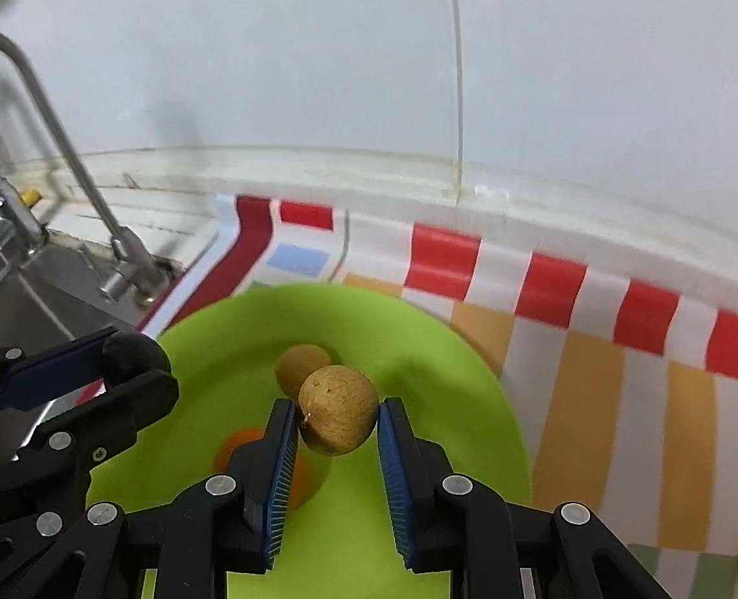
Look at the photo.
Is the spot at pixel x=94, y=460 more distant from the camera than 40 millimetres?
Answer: yes
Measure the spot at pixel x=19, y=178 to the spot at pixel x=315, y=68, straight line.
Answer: 581 millimetres
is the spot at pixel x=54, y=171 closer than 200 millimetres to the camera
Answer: no
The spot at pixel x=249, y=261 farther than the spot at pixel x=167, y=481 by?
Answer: 109 millimetres
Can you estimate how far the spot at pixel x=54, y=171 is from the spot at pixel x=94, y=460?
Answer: 496 millimetres
